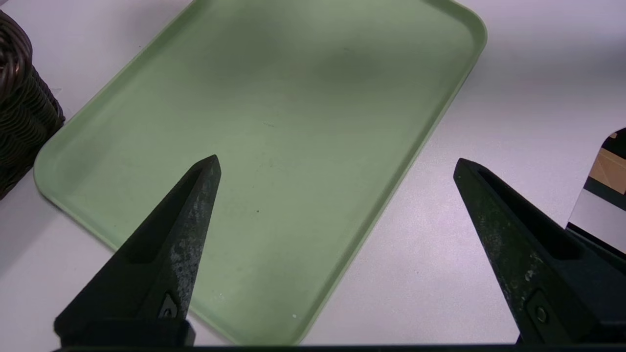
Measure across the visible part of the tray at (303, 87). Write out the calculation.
Physical size ≈ 26.9 cm
Opposite edges: (146, 48), (387, 198)
Size in pixels = √((387 - 146)² + (198 - 48)²) = 284 px
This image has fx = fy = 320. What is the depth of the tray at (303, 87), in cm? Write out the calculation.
Depth = focal length · physical size / size in pixels = 320 · 26.9 / 284 = 30.3 cm
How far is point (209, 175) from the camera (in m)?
0.109
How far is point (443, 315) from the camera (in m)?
0.247
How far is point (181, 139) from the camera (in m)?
0.283
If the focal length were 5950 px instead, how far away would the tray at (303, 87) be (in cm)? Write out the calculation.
Depth = focal length · physical size / size in pixels = 5950 · 26.9 / 284 = 563.6 cm
